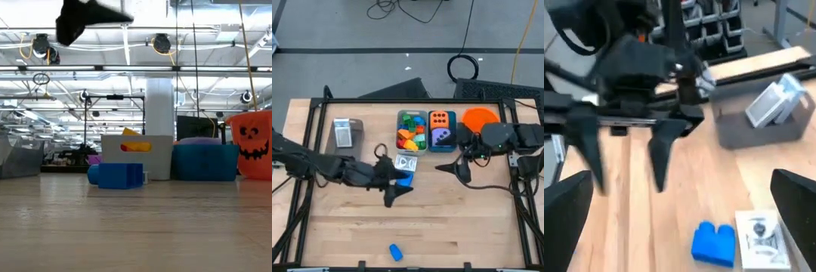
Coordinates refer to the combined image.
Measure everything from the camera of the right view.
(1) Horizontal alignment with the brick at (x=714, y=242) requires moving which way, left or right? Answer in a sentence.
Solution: Relative to the gripper, the brick at (x=714, y=242) is on the right.
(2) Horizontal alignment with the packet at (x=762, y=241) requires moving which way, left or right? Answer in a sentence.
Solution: Relative to the gripper, the packet at (x=762, y=241) is on the right.
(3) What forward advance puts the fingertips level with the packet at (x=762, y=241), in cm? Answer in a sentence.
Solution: In the gripper's forward direction, the gap from the tips to the packet at (x=762, y=241) measures 20.1 centimeters.
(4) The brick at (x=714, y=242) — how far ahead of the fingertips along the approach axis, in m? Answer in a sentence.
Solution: The forward offset of the brick at (x=714, y=242) from the gripper's fingertips along the gripper's pointing direction is 0.204 meters.
